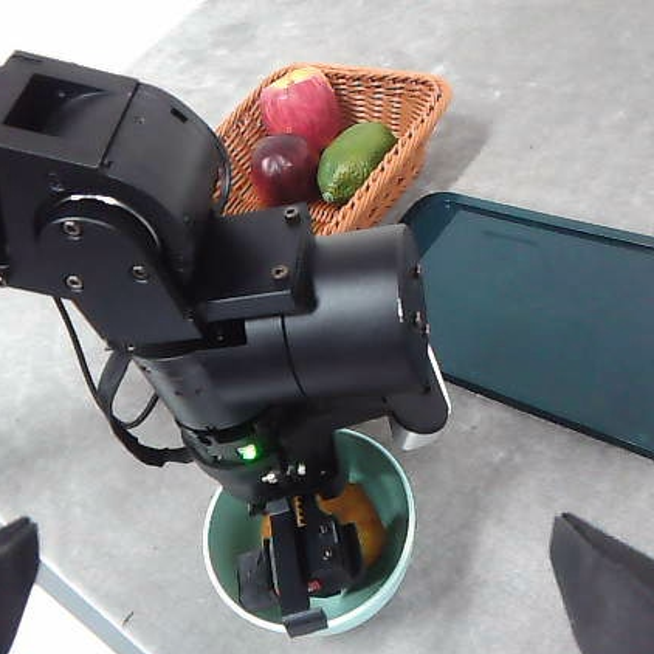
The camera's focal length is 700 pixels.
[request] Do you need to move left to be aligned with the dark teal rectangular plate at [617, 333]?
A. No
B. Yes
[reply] A.
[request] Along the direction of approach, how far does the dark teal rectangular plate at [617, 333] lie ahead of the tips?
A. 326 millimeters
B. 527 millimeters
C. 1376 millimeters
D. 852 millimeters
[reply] A.
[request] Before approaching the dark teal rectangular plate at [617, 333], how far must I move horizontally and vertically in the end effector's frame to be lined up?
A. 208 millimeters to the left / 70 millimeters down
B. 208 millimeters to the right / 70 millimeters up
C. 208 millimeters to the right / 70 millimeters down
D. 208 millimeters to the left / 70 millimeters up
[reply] C.
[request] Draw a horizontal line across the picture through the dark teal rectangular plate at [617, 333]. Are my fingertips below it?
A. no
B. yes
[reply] B.
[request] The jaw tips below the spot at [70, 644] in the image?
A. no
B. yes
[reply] A.
